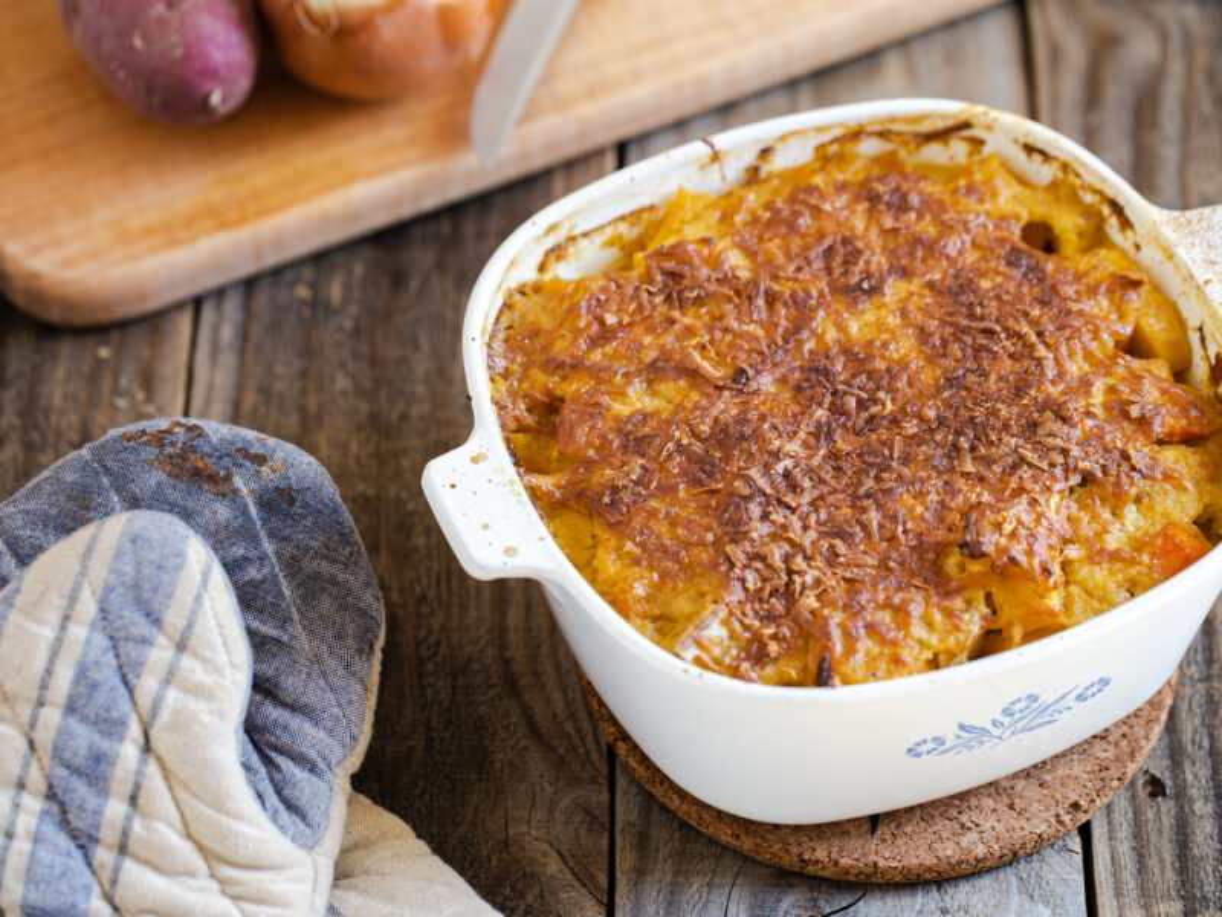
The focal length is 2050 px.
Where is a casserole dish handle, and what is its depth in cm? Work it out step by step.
Location: (489, 514)
Endpoints: (446, 453), (535, 578)
Size in the image = sqrt((535 - 446)^2 + (578 - 453)^2) = 153 px
True size ≈ 4.9 cm
Depth = focal length * true size / size in the image = 2050 * 4.9 / 153 = 65.7 cm
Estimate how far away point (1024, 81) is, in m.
0.920
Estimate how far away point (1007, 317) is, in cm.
70.3
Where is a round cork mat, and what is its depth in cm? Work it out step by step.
Location: (934, 823)
Endpoints: (663, 804), (1135, 772)
Size in the image = sqrt((1135 - 663)^2 + (804 - 772)^2) = 473 px
True size ≈ 16.4 cm
Depth = focal length * true size / size in the image = 2050 * 16.4 / 473 = 71.1 cm
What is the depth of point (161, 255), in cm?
84.0
